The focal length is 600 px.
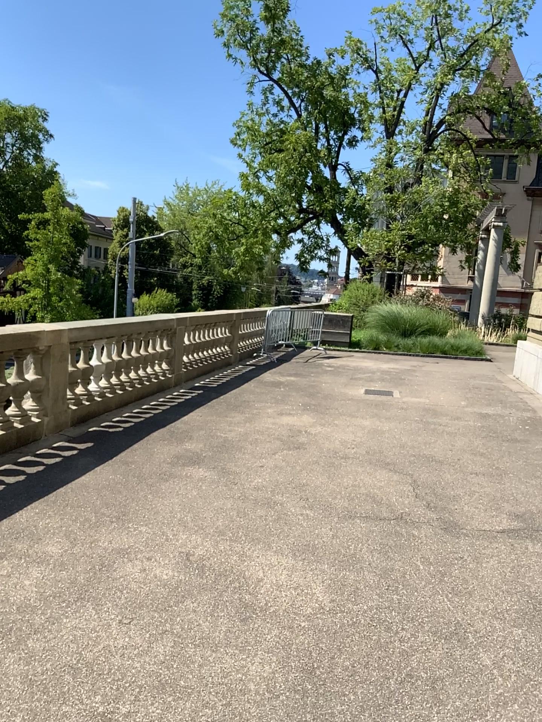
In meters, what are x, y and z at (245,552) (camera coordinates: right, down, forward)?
(-0.14, 1.18, 3.57)

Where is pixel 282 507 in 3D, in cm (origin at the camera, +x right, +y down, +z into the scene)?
(9, 111, 431)

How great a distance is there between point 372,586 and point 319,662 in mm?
744

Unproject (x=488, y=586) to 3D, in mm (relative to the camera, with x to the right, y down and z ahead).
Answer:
(1149, 1230, 3174)

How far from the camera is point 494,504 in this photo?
4215 millimetres

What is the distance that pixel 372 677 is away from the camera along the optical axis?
2432mm

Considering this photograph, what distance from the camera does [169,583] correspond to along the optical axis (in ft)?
10.4

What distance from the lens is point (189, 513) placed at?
4.14 metres

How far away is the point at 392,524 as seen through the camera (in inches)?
155

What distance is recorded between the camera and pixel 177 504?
4.25 m

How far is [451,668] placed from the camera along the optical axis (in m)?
2.53

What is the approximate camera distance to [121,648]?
2.56 meters

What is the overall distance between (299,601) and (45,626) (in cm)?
120

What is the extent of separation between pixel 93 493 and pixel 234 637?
1.93 m

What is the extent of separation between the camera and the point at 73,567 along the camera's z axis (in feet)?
10.7
